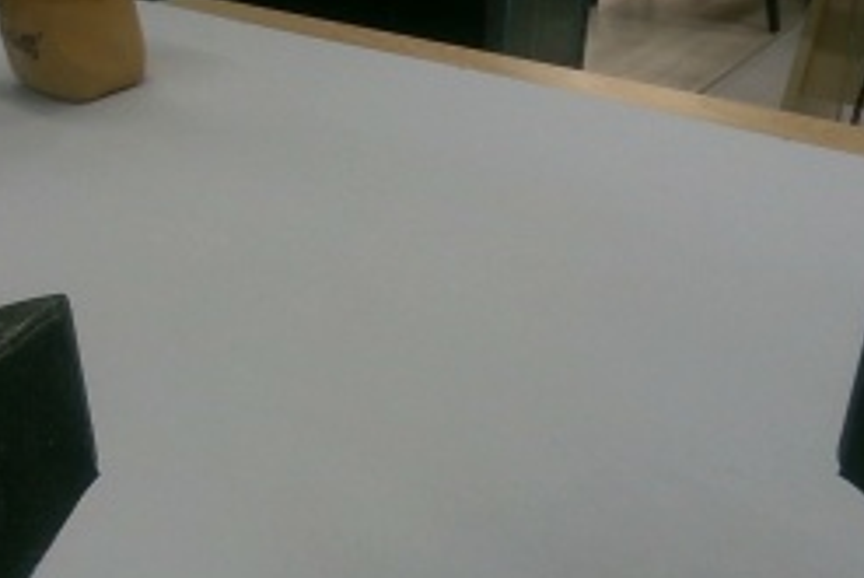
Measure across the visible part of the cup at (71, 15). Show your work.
Real size: about 7.5 cm
Edges: (3, 29), (133, 3)
Size in pixels = sqrt((133 - 3)^2 + (29 - 3)^2) = 133 px
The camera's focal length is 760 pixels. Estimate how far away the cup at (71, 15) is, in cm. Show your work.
Distance = focal length * real size / size in pixels = 760 * 7.5 / 133 = 42.9 cm
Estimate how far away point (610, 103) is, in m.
0.437
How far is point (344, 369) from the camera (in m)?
0.247
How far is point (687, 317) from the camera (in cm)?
26.7
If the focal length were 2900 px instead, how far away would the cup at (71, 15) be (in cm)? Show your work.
Distance = focal length * real size / size in pixels = 2900 * 7.5 / 133 = 163.5 cm
